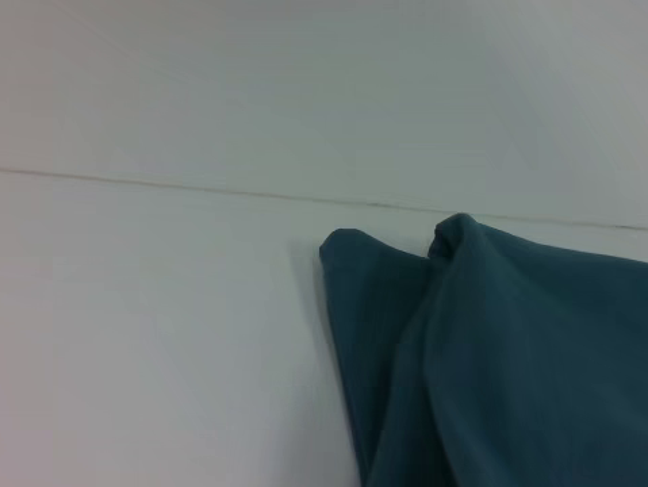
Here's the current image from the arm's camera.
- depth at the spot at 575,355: 13.5 inches.
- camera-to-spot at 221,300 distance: 12.2 inches.
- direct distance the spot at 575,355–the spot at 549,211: 4.5 inches.
